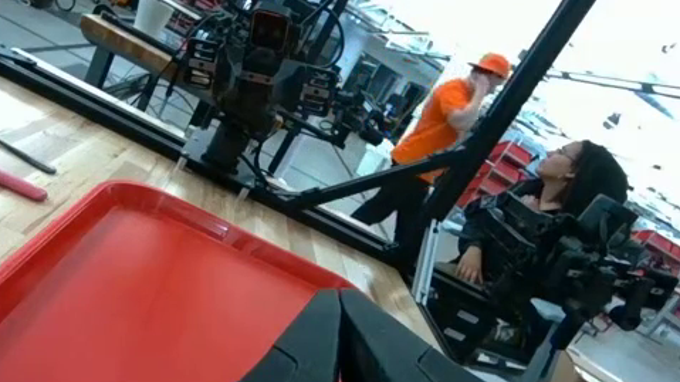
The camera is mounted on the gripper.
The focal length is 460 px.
1. Is the separation between the tray at (134, 310) and the tool tip below 130 mm?
No
